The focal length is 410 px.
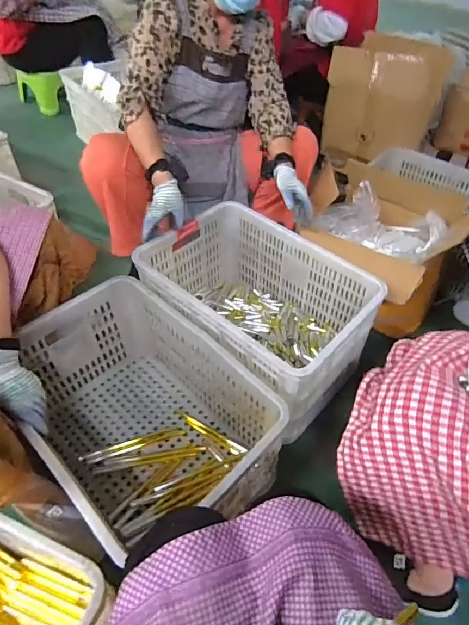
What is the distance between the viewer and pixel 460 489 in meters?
0.58

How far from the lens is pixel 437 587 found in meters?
0.70

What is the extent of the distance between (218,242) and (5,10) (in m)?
1.46

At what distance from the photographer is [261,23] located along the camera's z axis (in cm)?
112.7

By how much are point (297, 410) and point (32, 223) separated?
65.0 centimetres

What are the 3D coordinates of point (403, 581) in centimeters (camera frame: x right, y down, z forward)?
(30.3, 47.9, 72.4)

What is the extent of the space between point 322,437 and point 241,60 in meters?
1.05

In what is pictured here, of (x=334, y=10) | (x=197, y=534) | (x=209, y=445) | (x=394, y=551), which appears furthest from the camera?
(x=334, y=10)

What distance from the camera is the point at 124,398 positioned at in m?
1.06

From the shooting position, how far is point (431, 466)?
0.62m

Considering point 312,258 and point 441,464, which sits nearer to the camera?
point 441,464

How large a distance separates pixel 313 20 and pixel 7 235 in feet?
4.94

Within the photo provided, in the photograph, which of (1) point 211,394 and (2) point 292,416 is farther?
(1) point 211,394

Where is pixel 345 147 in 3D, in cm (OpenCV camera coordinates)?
(44.1, -65.1, 160.0)

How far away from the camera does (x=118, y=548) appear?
0.60 metres

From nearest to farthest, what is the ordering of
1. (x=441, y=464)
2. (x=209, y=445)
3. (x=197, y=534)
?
1. (x=197, y=534)
2. (x=441, y=464)
3. (x=209, y=445)

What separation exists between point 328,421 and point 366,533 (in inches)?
11.99

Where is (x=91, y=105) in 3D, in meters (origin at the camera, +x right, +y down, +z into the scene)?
(-0.594, -0.871, 1.785)

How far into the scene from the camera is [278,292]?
1200 millimetres

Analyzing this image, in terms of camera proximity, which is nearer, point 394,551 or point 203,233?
point 394,551

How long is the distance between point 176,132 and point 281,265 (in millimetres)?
486

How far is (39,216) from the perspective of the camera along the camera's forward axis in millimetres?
847

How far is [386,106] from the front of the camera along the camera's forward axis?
141.6 cm
